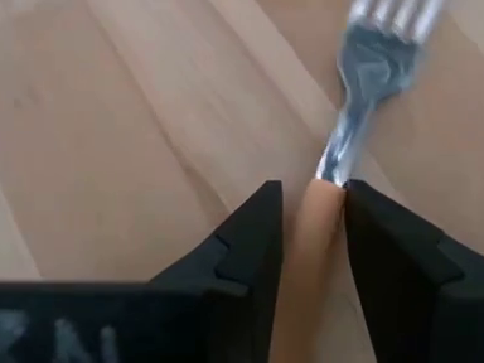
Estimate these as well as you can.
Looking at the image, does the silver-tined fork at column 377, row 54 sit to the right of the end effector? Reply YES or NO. YES
